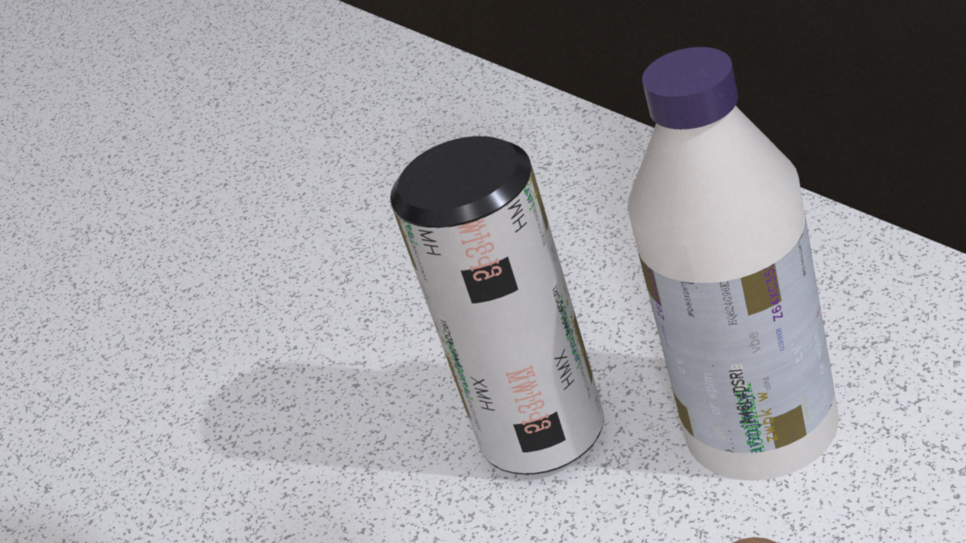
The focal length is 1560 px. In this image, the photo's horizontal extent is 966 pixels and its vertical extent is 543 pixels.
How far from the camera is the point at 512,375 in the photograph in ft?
1.925

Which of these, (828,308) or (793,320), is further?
(828,308)

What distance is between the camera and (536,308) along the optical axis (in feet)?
1.883

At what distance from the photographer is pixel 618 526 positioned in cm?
59.1

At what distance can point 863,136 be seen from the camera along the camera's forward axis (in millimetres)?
839

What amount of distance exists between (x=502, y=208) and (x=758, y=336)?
0.101m

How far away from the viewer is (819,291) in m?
0.666

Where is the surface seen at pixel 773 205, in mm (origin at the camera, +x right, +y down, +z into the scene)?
(98, -22, 525)

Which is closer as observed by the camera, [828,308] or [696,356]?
[696,356]

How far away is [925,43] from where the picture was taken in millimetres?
762

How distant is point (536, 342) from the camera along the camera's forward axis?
581 millimetres

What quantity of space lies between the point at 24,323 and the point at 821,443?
16.82 inches

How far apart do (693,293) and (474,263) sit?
0.078m

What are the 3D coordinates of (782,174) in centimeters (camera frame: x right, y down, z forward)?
(10.2, -3.3, 53.1)

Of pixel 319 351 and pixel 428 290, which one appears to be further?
pixel 319 351

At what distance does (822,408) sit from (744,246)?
0.092m

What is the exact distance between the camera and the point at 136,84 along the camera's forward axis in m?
0.991

